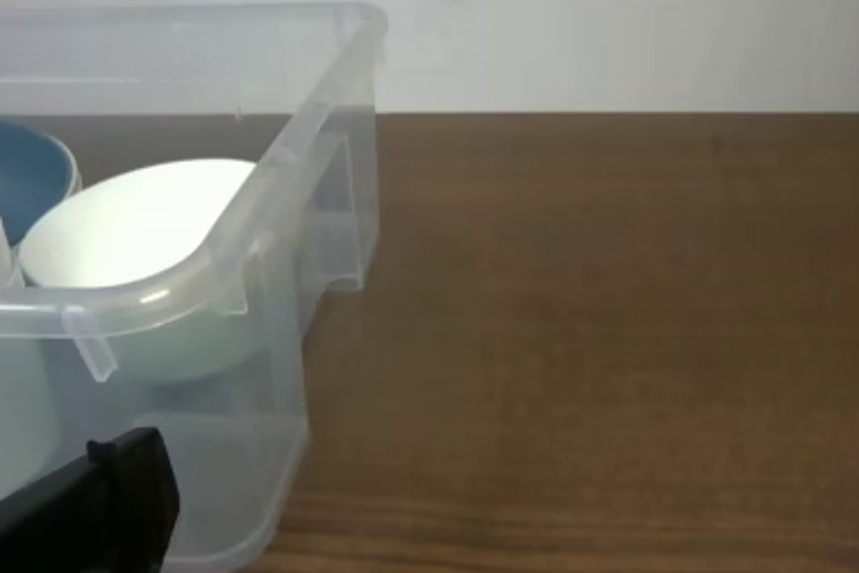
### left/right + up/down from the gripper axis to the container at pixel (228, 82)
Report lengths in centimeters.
Left by 17.8 centimeters and down by 4.7 centimeters

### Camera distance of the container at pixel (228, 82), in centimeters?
About 43.3 centimeters

